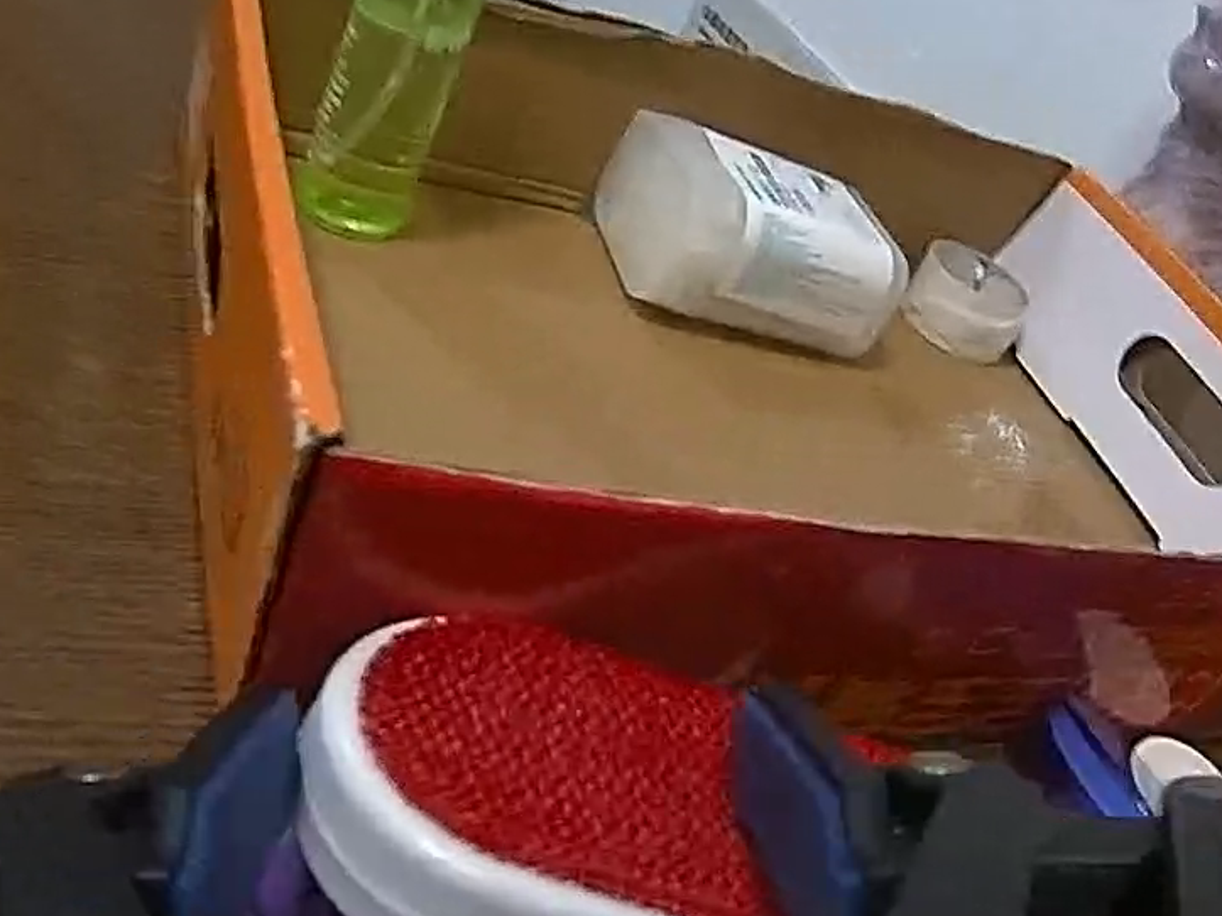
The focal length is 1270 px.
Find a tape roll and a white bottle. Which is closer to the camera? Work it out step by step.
Tape roll: pixel (969, 299), depth ≈ 42.7 cm
White bottle: pixel (749, 257), depth ≈ 35.6 cm
Compare the depths: 35.6 < 42.7
Closer to the camera: white bottle
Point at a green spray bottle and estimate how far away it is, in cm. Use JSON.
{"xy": [403, 38], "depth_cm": 31.5}
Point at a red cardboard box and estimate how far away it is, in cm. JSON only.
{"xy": [800, 612], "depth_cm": 20.4}
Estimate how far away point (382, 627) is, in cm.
18.0
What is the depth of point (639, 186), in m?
0.380
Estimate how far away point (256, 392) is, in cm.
19.2
